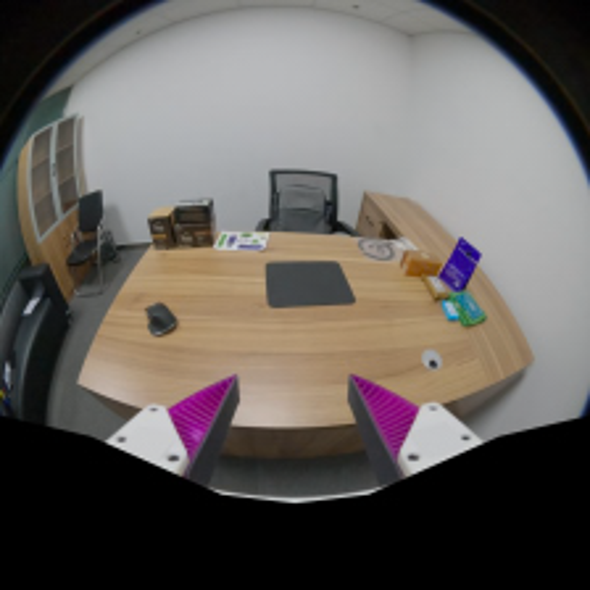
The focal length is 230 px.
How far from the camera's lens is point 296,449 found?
64.8 cm

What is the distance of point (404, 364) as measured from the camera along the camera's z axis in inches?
20.20

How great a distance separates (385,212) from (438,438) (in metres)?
1.421

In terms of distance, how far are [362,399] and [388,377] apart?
427 mm

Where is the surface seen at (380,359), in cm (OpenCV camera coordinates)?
(20.9, 16.0, 52.3)

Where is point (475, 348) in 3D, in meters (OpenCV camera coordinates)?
(0.580, 0.177, 0.553)

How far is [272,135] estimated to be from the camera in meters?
1.515

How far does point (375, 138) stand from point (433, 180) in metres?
0.611

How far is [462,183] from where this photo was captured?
102.9 cm

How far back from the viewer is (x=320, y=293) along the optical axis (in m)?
0.674

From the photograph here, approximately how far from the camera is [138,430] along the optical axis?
2.76 inches

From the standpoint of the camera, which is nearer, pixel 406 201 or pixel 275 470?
pixel 275 470

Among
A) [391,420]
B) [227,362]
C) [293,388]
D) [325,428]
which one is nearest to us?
[391,420]

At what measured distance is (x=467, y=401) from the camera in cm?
49.4

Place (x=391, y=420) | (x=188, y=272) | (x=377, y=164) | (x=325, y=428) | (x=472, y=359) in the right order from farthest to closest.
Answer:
1. (x=377, y=164)
2. (x=188, y=272)
3. (x=472, y=359)
4. (x=325, y=428)
5. (x=391, y=420)

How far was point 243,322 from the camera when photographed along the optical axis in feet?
1.882

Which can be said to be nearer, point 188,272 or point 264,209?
point 188,272

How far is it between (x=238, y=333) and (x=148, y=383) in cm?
25.6

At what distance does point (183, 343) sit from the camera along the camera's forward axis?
0.503 metres

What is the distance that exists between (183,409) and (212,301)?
21.40 inches

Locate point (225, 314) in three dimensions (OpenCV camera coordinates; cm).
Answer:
(-18.4, 5.4, 58.7)

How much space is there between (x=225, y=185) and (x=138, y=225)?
1.059 metres

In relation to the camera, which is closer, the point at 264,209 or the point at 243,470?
the point at 243,470
